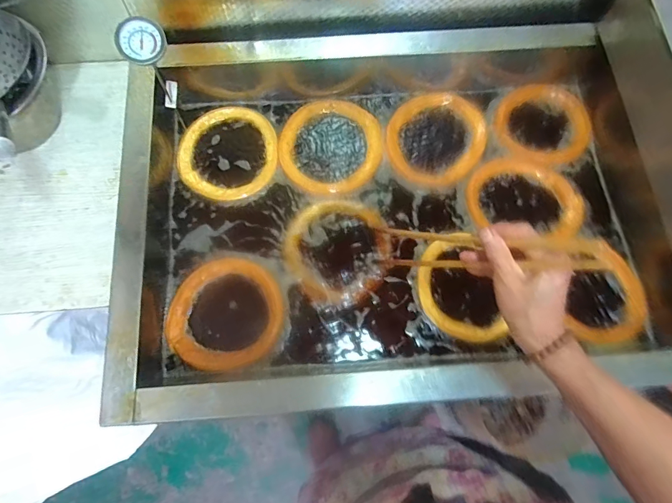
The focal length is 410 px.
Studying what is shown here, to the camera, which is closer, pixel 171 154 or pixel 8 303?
pixel 8 303

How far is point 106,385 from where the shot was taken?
1.696 feet

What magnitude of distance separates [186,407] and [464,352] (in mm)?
391

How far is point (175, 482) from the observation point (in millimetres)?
1186

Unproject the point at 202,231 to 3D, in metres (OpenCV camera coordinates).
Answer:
(-0.220, -0.033, 0.681)

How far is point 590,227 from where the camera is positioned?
2.256ft

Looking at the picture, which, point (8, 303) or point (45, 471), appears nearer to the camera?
point (8, 303)

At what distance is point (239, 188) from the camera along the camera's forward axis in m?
0.703

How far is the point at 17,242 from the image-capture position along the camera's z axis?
2.064 feet

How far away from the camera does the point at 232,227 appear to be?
67.7cm

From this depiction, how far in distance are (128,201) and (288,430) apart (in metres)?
0.880

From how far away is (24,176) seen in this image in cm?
66.8

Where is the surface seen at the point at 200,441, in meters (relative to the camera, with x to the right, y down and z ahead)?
(-0.398, 0.559, 1.218)

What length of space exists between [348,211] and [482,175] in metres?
0.241

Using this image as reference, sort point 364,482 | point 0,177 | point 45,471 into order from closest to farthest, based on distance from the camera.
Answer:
point 364,482 → point 0,177 → point 45,471

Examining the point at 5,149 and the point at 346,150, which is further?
the point at 346,150

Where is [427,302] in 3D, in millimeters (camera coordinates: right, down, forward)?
(144, 79, 648)

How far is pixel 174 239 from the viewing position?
677 mm

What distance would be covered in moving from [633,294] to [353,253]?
44.4 centimetres

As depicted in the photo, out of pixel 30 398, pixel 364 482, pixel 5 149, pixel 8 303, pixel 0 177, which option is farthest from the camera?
pixel 30 398

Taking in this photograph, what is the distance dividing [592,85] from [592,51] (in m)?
0.054

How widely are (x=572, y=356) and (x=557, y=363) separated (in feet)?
0.047

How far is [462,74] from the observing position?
0.815m
